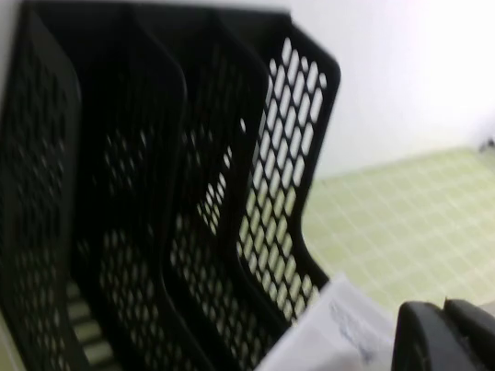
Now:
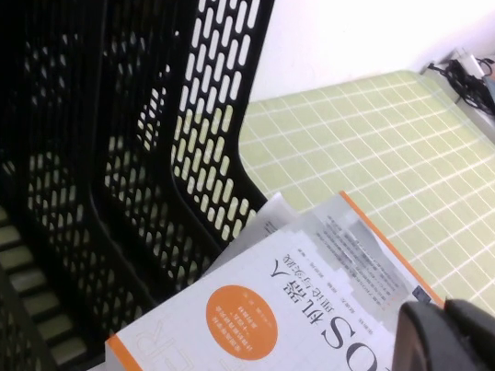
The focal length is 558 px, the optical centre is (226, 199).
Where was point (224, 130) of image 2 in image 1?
[287, 211]
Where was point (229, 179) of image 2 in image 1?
[291, 259]
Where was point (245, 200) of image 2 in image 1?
[307, 277]
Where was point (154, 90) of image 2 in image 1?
[221, 175]
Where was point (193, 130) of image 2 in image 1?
[256, 209]
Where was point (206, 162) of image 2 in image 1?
[269, 241]
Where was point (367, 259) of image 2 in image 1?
hidden
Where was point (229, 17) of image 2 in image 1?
[290, 105]
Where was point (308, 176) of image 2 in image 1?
[368, 252]
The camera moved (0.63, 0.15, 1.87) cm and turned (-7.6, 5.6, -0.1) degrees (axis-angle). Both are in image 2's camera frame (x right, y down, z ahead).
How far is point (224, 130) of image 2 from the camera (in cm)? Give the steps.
Same point in image 1: (287, 211)
Lens distortion: small
Corrected for the turn = (287, 211) rotated by (7.6, -5.6, 0.1) degrees = (232, 137)
Shift in x = 232 - 224 = 8 px, too small to triangulate
Estimated depth ~ 51.9 cm
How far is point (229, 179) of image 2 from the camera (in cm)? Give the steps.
Same point in image 1: (291, 259)
Lens distortion: small
Corrected for the turn = (291, 259) rotated by (7.6, -5.6, 0.1) degrees = (236, 185)
Shift in x = 236 - 229 = 7 px, too small to triangulate
Estimated depth ~ 53.7 cm
